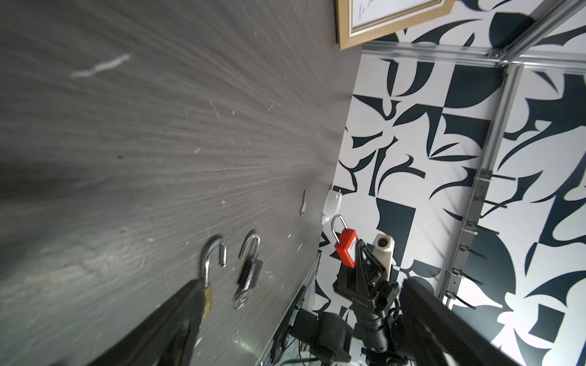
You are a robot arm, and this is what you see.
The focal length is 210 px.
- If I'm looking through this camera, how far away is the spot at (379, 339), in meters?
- 0.357 meters
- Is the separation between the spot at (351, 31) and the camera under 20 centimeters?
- No
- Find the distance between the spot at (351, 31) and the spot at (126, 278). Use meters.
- 0.421 meters
